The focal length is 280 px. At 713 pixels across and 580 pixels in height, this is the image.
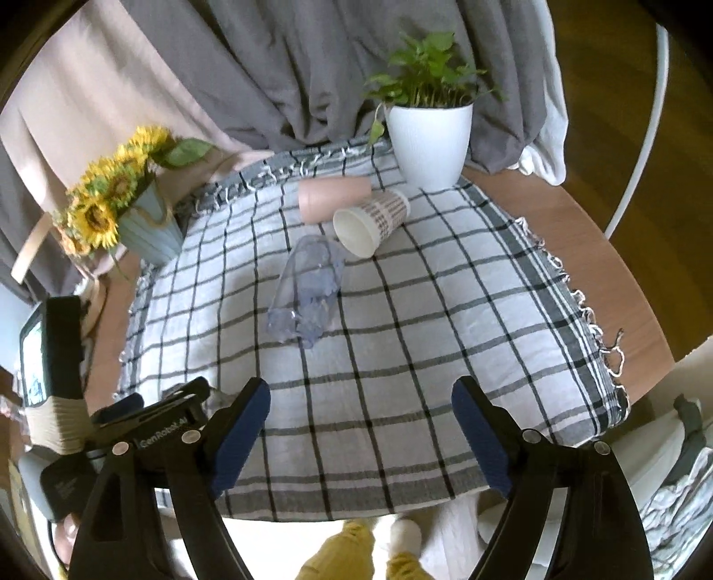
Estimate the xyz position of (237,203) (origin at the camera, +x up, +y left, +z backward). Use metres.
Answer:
(0.214, 0.257, -0.506)

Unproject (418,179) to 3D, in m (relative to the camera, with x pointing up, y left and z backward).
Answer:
(0.209, -0.097, -0.413)

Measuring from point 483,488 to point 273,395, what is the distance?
241 mm

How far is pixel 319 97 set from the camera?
387 millimetres

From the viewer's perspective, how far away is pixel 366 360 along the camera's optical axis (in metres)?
0.288

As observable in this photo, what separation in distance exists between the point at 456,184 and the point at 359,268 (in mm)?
236

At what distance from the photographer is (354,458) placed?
23.5 centimetres

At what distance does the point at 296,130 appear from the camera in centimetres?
46.2

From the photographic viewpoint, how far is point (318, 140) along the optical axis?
496 mm

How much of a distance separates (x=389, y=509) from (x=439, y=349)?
173 millimetres

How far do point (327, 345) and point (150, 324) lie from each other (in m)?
0.336

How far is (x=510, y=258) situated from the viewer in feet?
1.058

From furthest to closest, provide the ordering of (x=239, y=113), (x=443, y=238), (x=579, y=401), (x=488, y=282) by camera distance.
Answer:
(x=239, y=113) > (x=443, y=238) > (x=488, y=282) > (x=579, y=401)

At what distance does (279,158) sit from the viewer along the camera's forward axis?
0.505 m

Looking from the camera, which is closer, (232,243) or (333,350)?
(333,350)

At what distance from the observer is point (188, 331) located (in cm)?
35.3

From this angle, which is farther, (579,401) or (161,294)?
(161,294)
